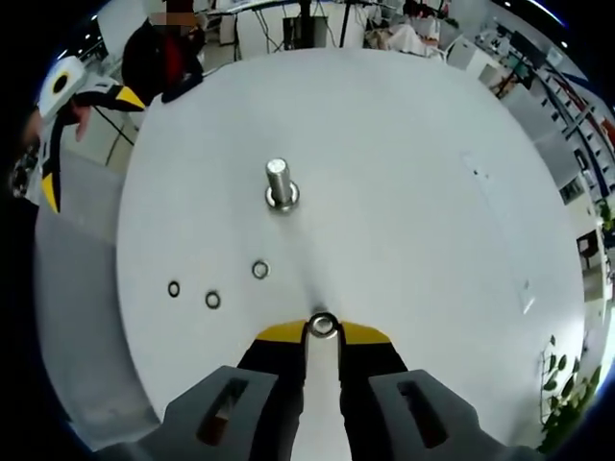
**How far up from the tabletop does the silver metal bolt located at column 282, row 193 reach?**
6.7 centimeters

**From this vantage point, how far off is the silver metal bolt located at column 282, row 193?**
18.5 centimeters

